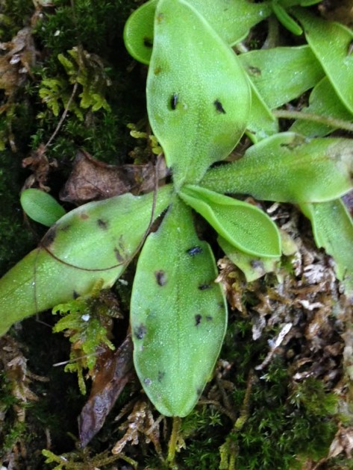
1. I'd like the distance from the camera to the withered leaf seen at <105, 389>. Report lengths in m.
0.166
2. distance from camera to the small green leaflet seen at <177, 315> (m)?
0.166
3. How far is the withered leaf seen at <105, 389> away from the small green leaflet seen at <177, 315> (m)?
0.022
